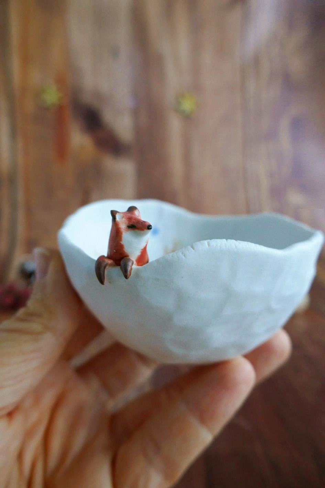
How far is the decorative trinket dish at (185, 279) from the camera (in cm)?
12.4
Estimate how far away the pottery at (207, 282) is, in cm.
12.4
